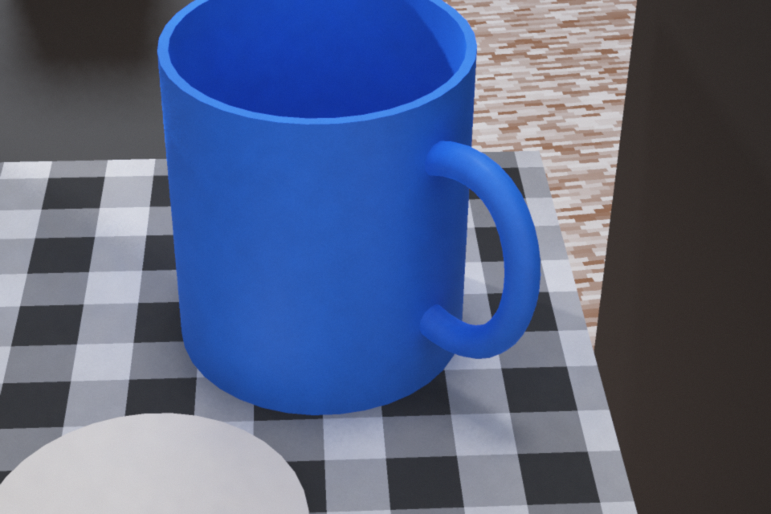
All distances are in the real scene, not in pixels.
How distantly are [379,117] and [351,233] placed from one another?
36mm

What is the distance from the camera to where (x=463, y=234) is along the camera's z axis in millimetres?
451

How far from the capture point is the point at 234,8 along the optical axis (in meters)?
0.457

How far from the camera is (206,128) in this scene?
1.323 feet

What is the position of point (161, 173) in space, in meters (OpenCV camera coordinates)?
(-0.084, -0.031, 0.558)

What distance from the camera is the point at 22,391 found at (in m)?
0.458

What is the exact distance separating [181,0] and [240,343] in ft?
0.907

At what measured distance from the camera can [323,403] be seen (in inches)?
17.64

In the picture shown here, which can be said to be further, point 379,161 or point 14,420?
point 14,420

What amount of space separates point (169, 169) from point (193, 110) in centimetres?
3.8

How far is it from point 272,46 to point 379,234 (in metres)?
0.089

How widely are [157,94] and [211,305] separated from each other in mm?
187

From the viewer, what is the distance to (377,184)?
1.332 ft

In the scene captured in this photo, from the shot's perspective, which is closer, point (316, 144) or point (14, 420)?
point (316, 144)

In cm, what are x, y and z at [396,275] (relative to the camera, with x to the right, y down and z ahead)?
(0.3, 0.5, 42.8)

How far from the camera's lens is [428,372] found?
46.0 centimetres

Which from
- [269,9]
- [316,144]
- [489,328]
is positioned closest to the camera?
[316,144]

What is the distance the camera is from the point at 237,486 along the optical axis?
0.420m

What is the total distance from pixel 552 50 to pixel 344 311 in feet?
6.262

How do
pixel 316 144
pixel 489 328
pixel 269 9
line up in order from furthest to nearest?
pixel 269 9, pixel 489 328, pixel 316 144

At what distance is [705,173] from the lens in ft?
3.411

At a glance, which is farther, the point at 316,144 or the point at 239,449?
the point at 239,449

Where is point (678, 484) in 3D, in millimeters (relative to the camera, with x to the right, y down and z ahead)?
(227, 177, 1159)
